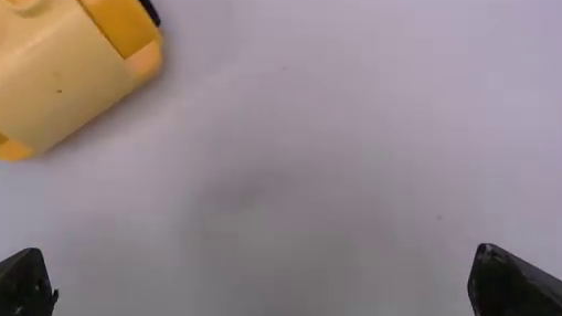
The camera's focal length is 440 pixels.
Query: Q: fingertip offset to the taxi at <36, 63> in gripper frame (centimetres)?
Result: left: 5.0, up: 4.1, forward: 2.1
